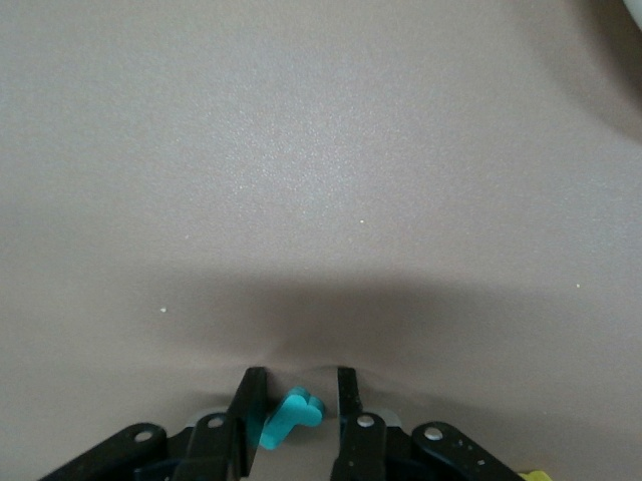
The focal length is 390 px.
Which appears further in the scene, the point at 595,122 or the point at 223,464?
the point at 595,122

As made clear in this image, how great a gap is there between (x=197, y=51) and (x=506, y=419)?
19.1cm

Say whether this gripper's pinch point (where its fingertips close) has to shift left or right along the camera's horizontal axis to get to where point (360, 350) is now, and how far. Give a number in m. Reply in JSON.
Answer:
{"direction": "right", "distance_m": 0.025}

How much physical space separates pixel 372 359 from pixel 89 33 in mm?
169

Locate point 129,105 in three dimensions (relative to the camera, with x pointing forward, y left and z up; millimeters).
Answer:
(151, 76, 54)

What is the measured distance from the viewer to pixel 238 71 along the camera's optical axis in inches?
5.89

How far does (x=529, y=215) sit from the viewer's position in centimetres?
15.2

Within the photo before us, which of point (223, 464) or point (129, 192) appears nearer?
point (223, 464)

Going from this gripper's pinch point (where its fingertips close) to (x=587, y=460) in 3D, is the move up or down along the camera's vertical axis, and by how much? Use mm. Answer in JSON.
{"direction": "down", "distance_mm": 26}

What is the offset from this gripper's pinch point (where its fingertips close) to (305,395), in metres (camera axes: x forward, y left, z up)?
(-0.010, -0.003, 0.002)

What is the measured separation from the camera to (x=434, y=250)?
153 mm

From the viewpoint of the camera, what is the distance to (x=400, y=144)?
15.1 centimetres

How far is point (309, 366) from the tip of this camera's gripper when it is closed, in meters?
0.016

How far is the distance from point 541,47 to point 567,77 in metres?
0.015

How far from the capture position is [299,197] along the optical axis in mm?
152

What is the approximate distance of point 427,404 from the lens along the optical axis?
15.7cm

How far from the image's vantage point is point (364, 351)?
15.5 cm

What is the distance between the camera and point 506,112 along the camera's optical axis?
15.0cm

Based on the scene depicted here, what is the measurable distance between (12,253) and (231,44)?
0.393 feet

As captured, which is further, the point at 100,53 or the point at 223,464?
the point at 100,53

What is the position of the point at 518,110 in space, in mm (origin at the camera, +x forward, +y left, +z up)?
(150, -75, 52)

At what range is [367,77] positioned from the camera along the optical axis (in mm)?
149

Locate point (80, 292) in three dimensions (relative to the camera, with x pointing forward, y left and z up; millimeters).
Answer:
(154, 97, -19)

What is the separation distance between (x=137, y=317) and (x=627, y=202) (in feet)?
0.654

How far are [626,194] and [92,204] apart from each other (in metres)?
0.210
